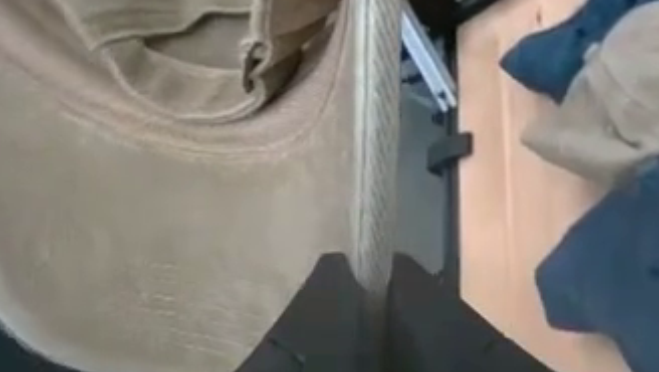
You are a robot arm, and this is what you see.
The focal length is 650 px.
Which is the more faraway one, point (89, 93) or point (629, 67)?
point (629, 67)

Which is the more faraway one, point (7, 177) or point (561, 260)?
point (561, 260)

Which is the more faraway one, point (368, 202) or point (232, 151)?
point (232, 151)

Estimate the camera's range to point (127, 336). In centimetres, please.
19.2

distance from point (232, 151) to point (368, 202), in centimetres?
9.2

